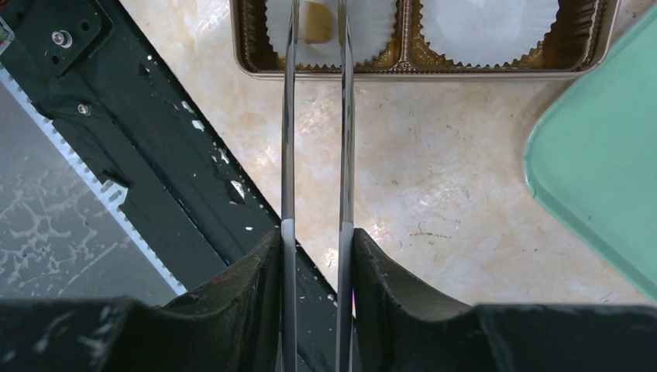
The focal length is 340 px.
A string stretched from the point at 280,114 to the point at 250,69 would measure 0.063 meters.
The point at 205,28 has a depth from the camera of 0.252 meters.
The extra depth of the point at 489,230 over the point at 250,69 is 0.058 meters.
Relative to the camera, the point at 486,19 is deeper than the point at 439,304 by 0.146 meters.
Relative to the camera, the point at 51,40 sits at a depth of 0.263 meters.
The distance from the point at 486,19 to the point at 439,304 is 0.214 meters.
Measured from the camera, the point at 280,114 is 0.260 meters away.
The distance from the point at 205,28 to the point at 489,230 is 0.266 meters.
